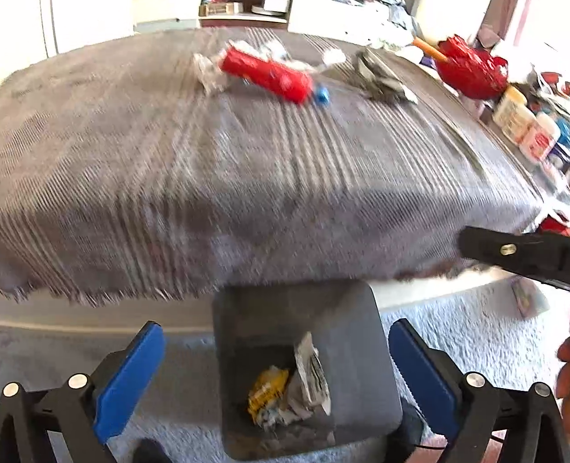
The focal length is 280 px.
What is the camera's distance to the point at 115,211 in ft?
0.524

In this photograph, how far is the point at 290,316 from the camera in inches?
11.35

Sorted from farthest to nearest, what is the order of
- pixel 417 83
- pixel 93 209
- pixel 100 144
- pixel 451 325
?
pixel 451 325, pixel 417 83, pixel 100 144, pixel 93 209

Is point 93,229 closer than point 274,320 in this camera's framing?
Yes

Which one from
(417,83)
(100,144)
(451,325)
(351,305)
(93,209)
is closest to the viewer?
(93,209)

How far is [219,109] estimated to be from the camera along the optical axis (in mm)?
232

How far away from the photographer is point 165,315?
39.7 centimetres

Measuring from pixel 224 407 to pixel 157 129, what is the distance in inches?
10.13

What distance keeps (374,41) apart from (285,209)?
178.8 cm

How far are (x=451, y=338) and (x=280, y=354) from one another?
1.704ft

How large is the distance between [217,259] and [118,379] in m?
0.166

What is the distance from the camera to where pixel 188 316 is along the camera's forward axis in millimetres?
406

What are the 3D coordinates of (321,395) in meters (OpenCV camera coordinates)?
(0.037, 0.165, 0.242)

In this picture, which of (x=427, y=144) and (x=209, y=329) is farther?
(x=209, y=329)

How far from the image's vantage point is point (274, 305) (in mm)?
291

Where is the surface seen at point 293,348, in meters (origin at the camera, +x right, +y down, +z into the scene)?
(0.009, 0.121, 0.268)

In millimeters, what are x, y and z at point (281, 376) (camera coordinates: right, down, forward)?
(-3, 144, 248)

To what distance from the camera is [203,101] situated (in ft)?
0.780

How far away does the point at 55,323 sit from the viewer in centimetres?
36.7

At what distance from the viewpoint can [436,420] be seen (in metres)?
0.060

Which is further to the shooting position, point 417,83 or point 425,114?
point 417,83

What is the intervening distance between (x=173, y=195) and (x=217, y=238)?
0.052 meters

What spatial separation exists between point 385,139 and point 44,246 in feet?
1.066
